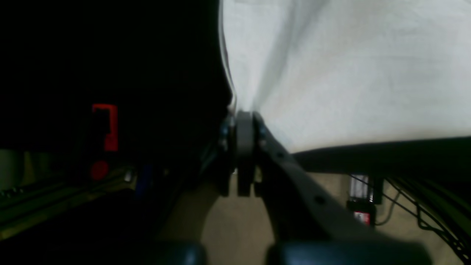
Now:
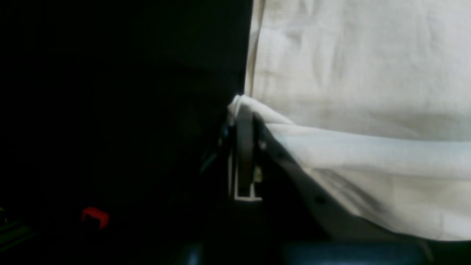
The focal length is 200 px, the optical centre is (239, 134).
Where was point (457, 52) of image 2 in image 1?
out of view
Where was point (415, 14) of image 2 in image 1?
out of view
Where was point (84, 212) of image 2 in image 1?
[89, 113]
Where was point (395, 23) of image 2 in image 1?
out of view
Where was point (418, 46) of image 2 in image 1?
out of view
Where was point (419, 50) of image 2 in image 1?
out of view
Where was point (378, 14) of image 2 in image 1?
out of view
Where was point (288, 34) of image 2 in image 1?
out of view
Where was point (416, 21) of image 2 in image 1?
out of view
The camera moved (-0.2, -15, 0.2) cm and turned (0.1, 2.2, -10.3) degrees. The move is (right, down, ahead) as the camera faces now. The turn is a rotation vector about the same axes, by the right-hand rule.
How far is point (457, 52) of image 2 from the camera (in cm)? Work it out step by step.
In image 1: out of view, so can't triangulate
Depth by eye: about 13.2 cm
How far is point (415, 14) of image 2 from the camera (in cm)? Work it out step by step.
In image 1: out of view, so can't triangulate
Depth by eye: about 13.7 cm
